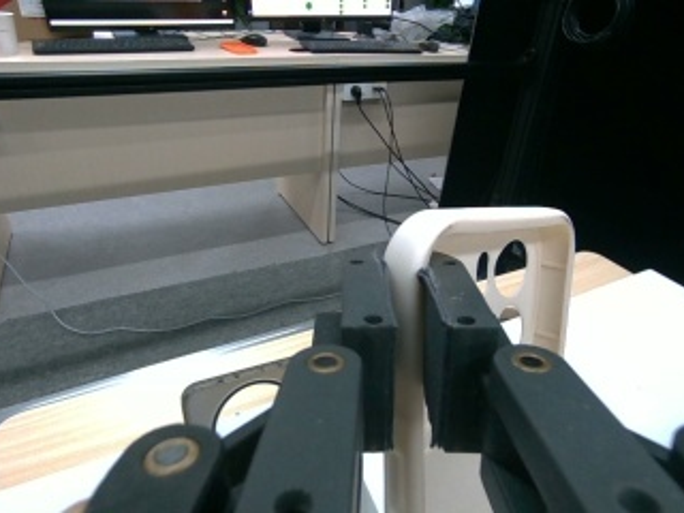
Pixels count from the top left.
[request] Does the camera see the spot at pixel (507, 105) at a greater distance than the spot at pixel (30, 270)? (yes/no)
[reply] No
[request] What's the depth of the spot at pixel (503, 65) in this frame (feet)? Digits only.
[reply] 4.4
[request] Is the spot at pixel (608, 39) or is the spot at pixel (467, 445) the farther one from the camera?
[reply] spot at pixel (608, 39)
